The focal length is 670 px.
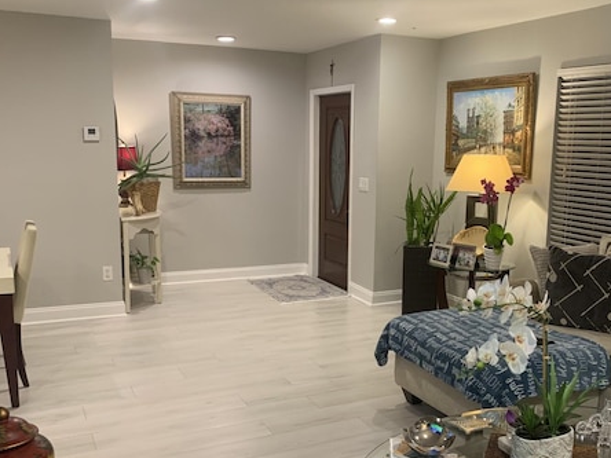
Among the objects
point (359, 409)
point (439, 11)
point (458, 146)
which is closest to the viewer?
point (359, 409)

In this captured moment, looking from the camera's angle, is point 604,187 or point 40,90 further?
point 40,90

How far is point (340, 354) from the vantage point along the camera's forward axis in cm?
461

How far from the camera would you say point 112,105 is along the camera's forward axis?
17.6ft

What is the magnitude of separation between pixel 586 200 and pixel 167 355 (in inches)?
119

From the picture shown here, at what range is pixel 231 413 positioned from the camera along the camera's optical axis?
11.9 feet

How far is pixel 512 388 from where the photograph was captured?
9.40 feet

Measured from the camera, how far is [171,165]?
6701 millimetres

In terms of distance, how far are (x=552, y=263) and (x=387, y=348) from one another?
1.04 m

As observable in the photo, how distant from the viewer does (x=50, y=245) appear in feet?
17.5

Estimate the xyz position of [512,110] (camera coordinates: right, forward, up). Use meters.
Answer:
(1.56, 4.95, 0.89)

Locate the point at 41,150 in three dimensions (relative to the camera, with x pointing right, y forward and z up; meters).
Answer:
(-1.99, 5.24, 0.59)

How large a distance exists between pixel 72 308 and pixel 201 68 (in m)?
2.67

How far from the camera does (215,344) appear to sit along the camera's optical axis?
15.9ft

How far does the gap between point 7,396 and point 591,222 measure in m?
3.73

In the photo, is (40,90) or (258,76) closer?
(40,90)

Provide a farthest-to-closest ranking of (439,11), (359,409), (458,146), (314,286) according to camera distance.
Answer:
(314,286)
(458,146)
(439,11)
(359,409)

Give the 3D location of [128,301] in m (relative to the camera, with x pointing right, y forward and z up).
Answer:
(-1.47, 5.66, -0.61)

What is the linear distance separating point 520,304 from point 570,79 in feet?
9.71

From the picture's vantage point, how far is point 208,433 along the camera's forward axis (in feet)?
11.1

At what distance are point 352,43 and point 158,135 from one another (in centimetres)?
207

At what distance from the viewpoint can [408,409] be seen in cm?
366
